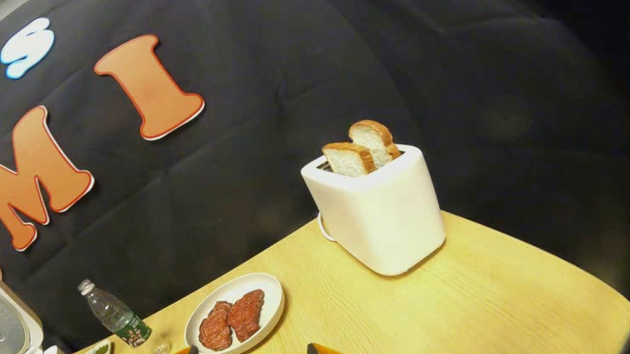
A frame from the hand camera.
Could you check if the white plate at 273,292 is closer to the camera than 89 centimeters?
Yes
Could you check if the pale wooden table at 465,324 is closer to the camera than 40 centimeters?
Yes
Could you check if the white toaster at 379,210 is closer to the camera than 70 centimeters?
Yes
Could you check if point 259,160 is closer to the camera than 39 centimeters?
No
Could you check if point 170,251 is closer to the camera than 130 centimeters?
Yes
